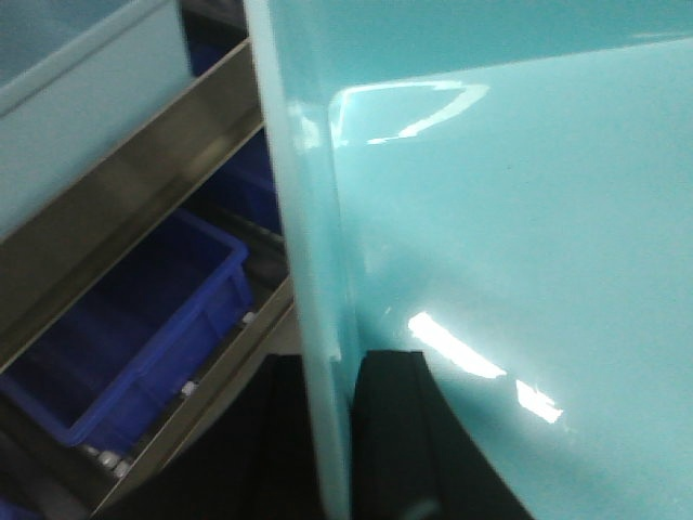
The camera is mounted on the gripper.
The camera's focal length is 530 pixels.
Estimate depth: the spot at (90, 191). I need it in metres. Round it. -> 0.41 metres.
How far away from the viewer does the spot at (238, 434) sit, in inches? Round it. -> 3 inches.
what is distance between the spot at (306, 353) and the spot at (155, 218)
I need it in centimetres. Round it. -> 45 centimetres.
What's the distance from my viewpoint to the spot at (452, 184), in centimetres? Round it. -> 18 centimetres.
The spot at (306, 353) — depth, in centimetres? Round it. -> 8 centimetres.
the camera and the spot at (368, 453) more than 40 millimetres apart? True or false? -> True.
